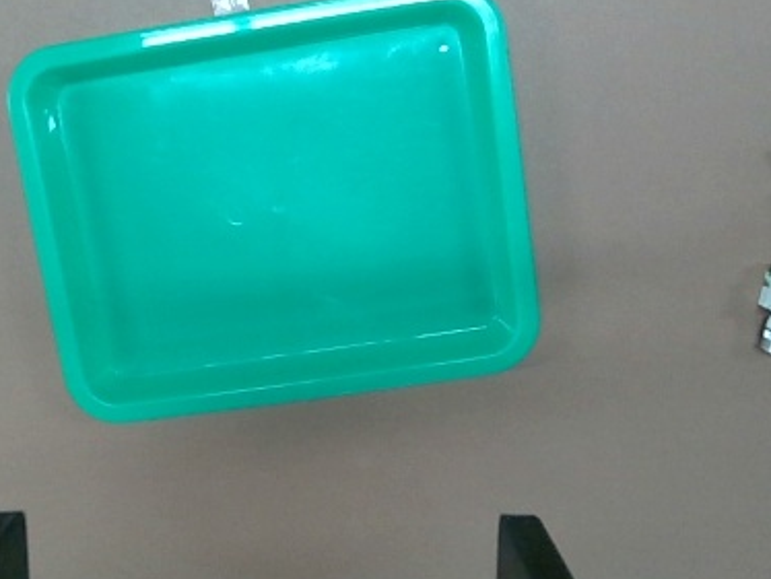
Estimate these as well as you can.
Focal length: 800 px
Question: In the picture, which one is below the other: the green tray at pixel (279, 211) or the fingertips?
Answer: The fingertips.

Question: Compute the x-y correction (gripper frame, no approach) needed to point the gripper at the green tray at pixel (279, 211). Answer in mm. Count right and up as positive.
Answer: -16, 41

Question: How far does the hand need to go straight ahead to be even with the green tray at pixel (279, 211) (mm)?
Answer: 407

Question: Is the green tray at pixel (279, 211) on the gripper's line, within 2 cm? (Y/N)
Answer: N.

